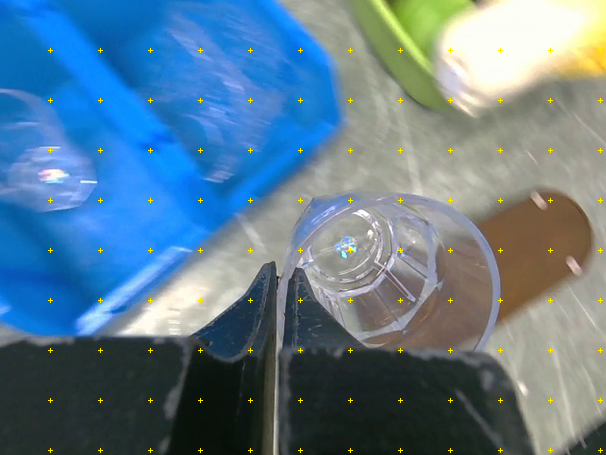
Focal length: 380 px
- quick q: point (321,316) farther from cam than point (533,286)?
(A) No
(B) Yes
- A
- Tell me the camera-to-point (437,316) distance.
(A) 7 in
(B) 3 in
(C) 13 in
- A
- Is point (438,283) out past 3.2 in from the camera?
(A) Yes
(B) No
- A
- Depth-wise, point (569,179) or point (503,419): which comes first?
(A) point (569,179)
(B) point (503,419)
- B
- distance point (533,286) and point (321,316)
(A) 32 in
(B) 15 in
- B
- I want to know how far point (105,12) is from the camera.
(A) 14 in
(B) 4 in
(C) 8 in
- A
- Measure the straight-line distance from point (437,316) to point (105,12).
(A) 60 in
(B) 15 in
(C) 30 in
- B
